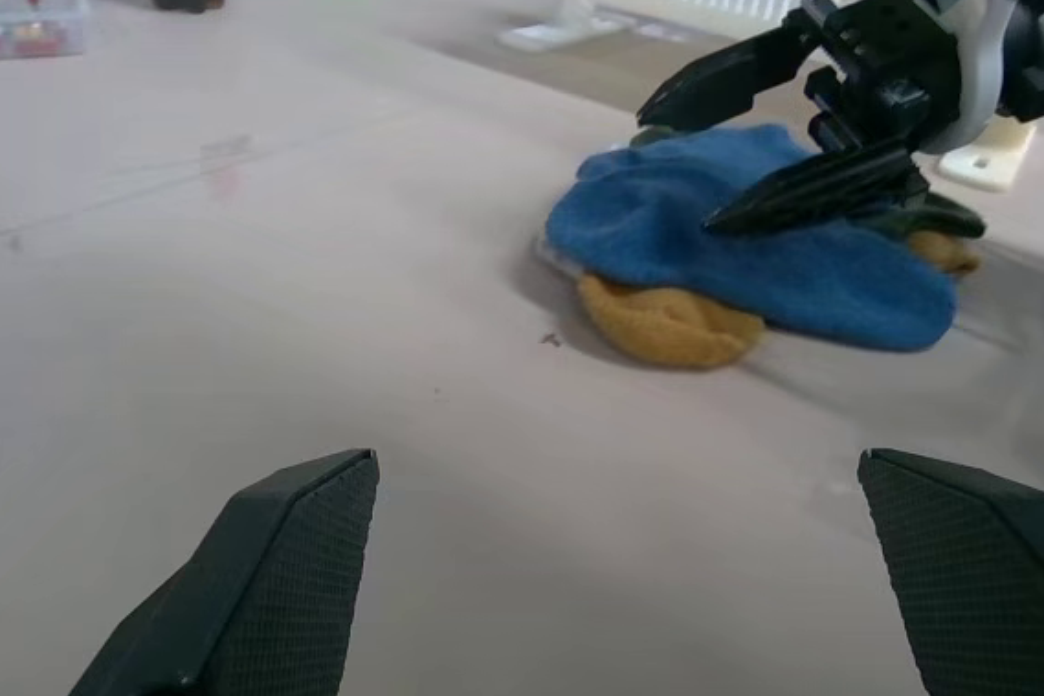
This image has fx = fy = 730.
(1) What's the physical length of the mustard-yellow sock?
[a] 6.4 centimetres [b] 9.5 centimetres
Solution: [a] 6.4 centimetres
